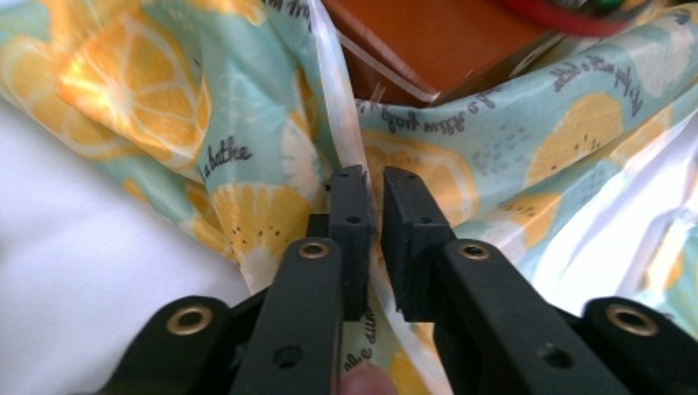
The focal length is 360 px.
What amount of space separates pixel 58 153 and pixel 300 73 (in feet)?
0.266

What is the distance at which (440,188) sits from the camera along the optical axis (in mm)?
104

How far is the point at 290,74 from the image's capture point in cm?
9.3

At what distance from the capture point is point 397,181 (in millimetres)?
92

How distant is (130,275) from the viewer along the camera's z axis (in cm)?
9.8

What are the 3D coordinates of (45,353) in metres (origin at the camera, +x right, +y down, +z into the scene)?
(-0.073, 0.038, 0.086)

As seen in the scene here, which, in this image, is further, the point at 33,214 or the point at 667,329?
the point at 33,214

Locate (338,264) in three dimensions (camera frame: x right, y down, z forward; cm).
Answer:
(-0.2, 1.2, 6.5)

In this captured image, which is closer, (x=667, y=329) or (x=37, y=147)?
(x=667, y=329)

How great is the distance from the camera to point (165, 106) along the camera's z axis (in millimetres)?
98

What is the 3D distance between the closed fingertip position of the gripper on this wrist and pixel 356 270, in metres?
0.038

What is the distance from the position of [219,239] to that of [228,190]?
0.045 feet

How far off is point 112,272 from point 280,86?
6.8 cm

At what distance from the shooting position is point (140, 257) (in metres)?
0.101

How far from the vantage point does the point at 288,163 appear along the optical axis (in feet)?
0.295

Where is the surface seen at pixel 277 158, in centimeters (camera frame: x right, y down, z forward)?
(-1.8, -1.0, 8.9)

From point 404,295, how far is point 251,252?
0.039 metres

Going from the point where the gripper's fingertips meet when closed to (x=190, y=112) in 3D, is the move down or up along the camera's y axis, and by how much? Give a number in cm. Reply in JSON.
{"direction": "up", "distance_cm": 2.6}

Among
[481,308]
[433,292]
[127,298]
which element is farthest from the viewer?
[127,298]

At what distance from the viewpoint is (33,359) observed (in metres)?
0.085

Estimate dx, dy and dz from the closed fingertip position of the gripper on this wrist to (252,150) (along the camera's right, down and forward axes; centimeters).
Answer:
(-3.3, -1.4, -2.4)

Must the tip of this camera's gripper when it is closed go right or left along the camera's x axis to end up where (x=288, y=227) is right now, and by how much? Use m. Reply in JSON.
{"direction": "left", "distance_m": 0.025}

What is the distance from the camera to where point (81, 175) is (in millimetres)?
109

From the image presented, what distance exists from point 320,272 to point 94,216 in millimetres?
81

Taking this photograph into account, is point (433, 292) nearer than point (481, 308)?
No

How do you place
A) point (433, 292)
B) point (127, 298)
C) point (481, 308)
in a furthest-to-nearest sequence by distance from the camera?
point (127, 298)
point (433, 292)
point (481, 308)
